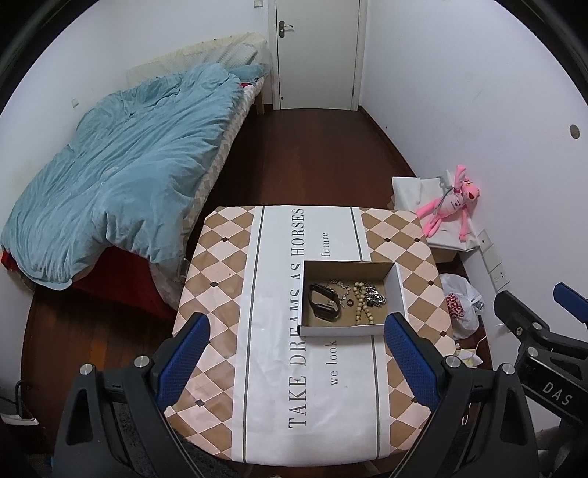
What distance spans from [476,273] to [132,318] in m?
1.578

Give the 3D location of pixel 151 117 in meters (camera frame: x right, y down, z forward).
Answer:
(-0.779, -0.714, 0.879)

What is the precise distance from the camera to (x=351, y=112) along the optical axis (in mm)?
2103

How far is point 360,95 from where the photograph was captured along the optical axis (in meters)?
1.961

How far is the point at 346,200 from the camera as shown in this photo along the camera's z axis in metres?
1.249

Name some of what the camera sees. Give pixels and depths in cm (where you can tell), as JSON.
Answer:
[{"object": "open cardboard box", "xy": [401, 294], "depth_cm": 35.2}, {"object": "checkered cloth", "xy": [215, 371], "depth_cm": 34.0}, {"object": "wooden bead string", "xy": [362, 305]}, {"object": "black watch band", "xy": [323, 303]}, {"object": "silver chain", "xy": [339, 287]}, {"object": "blue duvet", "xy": [121, 172], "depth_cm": 42.4}]

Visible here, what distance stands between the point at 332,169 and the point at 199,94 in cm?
96.7

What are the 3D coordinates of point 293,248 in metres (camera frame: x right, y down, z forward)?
(-0.005, -0.003, 0.495)

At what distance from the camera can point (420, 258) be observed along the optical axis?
1.555 ft

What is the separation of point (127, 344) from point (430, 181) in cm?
165.3

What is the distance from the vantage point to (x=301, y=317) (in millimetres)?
333

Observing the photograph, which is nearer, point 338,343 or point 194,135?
point 338,343

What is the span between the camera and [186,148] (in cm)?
56.6

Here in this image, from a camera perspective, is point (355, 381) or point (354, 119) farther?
point (354, 119)

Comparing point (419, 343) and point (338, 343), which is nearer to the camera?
point (419, 343)

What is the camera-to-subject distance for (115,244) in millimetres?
396

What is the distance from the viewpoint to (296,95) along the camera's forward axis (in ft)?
6.516

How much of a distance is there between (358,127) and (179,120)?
5.557 feet
